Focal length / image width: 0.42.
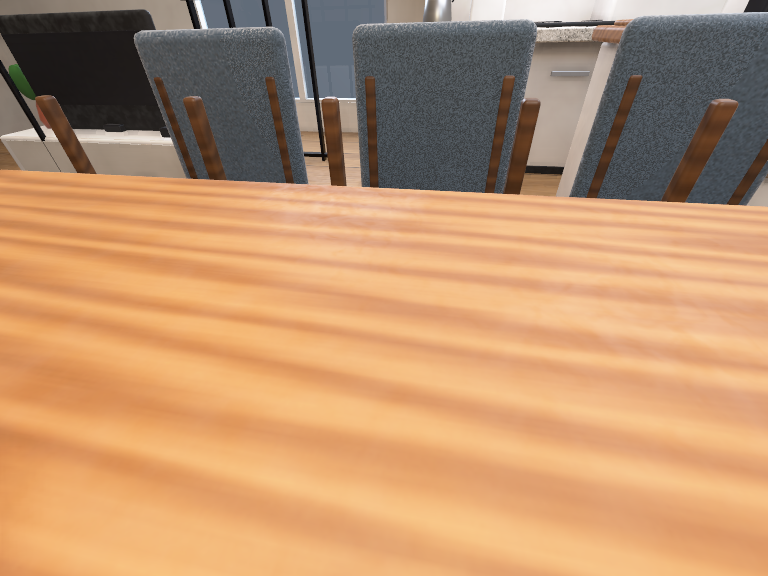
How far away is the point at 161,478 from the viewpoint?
0.599 feet

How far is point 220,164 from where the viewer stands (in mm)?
759

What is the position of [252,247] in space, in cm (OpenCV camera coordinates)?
(-14.7, -4.5, 37.6)

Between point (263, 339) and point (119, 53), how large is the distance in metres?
2.367

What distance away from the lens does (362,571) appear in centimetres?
14.9

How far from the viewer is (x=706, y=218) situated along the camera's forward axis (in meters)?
0.407

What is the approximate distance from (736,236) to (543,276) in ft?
0.810

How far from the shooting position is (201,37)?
0.923m

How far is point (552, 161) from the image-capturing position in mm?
2602

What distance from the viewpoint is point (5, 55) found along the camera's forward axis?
395.9cm

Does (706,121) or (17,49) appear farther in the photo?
(17,49)

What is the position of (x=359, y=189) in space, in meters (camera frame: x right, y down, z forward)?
(-0.037, -0.148, 0.505)

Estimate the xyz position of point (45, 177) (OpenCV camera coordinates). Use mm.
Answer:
(-582, -190, 579)

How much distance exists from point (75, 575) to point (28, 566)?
0.024 m

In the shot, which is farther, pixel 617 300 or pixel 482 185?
pixel 482 185

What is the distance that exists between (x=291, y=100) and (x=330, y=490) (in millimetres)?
1077

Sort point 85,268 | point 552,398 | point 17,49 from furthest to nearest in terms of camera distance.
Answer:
point 17,49
point 85,268
point 552,398

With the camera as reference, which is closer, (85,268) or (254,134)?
(85,268)

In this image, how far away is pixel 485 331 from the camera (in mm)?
265

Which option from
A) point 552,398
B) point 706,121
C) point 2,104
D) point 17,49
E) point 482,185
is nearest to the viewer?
point 552,398

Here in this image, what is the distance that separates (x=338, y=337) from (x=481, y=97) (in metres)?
0.874

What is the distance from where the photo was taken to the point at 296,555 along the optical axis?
6.08 inches

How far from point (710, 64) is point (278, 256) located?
1.059 metres
